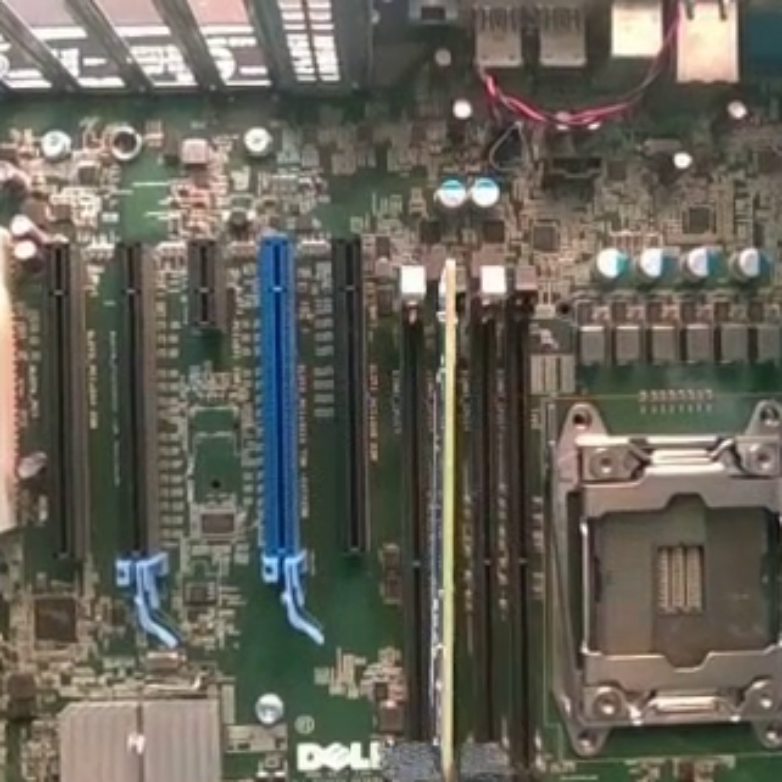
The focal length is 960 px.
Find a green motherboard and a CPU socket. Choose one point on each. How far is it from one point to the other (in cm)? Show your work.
Green motherboard: at (615, 278), depth ≈ 28.0 cm
CPU socket: at (676, 615), depth ≈ 28.1 cm
Difference across the image ≈ 10.0 cm
Depth difference = 28.1 − 28.0 = 0.1 cm
Distance = √(difference across the image² + depth difference²) = √(10.0² + 0.1²) = 10.0 cm
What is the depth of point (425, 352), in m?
0.279
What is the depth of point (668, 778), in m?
0.284
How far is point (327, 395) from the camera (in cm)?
28.1
